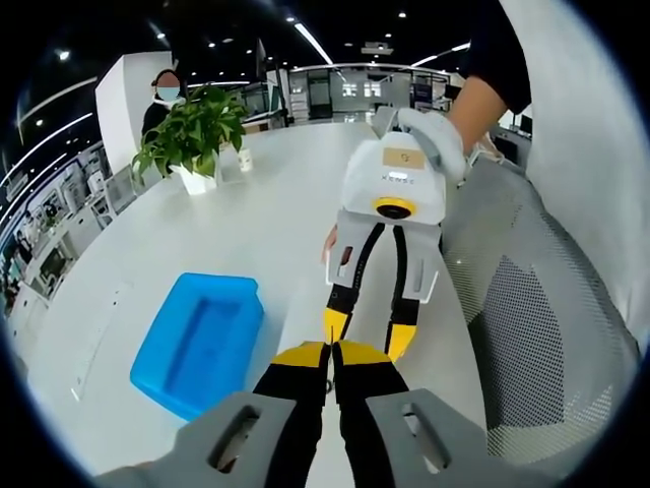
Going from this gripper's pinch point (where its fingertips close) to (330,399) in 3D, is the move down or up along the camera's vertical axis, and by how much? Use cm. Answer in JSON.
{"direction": "down", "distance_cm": 8.6}

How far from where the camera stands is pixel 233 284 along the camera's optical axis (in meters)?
0.230

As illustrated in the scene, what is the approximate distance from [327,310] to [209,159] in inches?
21.22

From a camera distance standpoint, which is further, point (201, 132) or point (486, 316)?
point (201, 132)

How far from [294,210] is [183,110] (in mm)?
491

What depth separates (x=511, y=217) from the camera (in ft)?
0.700

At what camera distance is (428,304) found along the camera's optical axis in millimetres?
240

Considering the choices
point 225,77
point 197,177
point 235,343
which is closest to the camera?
point 235,343

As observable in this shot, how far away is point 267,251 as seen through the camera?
34.3 cm

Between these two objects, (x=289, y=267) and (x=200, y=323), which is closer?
(x=200, y=323)

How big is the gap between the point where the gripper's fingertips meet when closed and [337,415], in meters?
0.104

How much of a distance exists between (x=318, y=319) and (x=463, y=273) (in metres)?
0.223

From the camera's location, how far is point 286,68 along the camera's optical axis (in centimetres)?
421.2

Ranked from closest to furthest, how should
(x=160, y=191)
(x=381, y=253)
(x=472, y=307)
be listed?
(x=472, y=307), (x=381, y=253), (x=160, y=191)

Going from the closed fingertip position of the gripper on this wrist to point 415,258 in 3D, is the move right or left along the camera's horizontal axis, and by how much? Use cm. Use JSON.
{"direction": "right", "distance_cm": 6.7}

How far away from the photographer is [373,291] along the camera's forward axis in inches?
10.46

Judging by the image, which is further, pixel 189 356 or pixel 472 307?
pixel 472 307

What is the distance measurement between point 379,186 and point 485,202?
0.251 metres

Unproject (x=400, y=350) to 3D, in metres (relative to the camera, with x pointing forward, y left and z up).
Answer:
(0.157, -0.059, -0.087)

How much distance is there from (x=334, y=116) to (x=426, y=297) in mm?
6049

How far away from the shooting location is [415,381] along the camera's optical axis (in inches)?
6.65

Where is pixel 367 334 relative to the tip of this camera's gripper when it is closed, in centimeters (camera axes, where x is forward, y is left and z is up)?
(10.3, -3.8, -4.0)

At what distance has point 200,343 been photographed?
21.2cm

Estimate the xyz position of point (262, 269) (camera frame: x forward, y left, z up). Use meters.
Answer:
(0.311, 0.100, -0.037)

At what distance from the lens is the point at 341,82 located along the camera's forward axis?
176.85 inches

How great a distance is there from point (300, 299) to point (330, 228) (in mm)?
156

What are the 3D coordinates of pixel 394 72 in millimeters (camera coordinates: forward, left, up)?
(4114, -1719, 4540)
